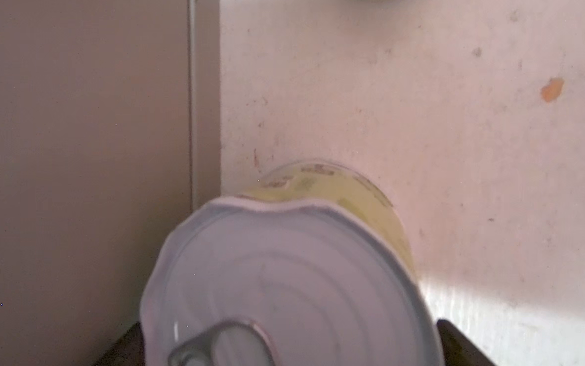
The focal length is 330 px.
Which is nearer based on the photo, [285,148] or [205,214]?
[205,214]

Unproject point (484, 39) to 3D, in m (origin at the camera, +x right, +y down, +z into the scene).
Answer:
(0.068, -0.048, 0.115)

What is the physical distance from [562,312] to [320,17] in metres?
0.134

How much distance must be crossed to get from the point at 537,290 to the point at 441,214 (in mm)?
40

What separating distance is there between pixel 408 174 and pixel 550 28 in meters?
0.065

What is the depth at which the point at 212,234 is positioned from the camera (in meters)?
0.079

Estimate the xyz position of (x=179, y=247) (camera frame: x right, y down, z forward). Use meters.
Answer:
(-0.028, 0.014, 0.082)

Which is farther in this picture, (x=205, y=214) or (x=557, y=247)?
(x=557, y=247)

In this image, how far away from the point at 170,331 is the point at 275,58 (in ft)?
0.321

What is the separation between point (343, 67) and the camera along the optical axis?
0.128 meters

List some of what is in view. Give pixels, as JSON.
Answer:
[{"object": "pale yellow can", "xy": [281, 275]}]

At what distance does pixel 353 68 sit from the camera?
0.127 metres

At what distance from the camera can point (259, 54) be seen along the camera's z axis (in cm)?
13.4

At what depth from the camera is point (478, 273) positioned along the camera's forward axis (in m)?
0.129

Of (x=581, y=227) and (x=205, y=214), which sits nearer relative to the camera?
(x=205, y=214)

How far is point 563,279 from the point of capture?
4.82 inches

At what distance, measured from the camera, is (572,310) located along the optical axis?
0.123m

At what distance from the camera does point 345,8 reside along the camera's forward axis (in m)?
0.124
